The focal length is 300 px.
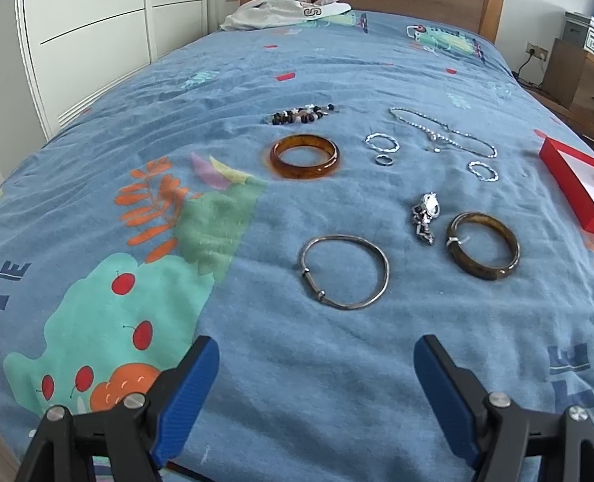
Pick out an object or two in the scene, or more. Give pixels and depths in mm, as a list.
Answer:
- bed [346, 418]: 152 mm

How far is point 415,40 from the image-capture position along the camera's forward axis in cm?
106.5

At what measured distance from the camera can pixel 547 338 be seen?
0.567 feet

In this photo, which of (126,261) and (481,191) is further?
(481,191)

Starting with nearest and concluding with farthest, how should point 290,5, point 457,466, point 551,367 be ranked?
point 457,466
point 551,367
point 290,5

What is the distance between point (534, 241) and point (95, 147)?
1.984 ft

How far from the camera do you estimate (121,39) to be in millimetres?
945

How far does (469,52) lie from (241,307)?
1.478m

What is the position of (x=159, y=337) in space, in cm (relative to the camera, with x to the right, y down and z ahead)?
(-9.8, 6.6, 19.1)

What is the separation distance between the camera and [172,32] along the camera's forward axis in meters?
1.298

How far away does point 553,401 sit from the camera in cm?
14.1

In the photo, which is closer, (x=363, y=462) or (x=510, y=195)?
(x=363, y=462)

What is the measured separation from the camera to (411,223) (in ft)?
0.860

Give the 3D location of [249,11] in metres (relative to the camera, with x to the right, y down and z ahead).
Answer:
(-0.260, -1.165, 1.194)

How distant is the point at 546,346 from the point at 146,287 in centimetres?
32.7

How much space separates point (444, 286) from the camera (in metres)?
0.214

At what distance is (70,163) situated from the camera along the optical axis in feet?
1.236

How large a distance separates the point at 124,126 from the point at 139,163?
161 mm
